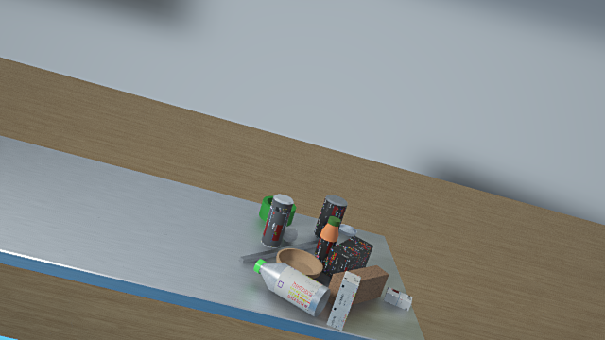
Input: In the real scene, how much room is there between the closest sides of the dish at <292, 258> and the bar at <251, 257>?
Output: 1.2 cm
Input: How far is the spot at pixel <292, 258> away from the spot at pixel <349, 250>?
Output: 14.3 cm
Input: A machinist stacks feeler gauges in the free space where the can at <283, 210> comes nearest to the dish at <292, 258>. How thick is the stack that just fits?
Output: 3.9 cm
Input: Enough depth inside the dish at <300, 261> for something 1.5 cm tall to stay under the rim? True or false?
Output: true
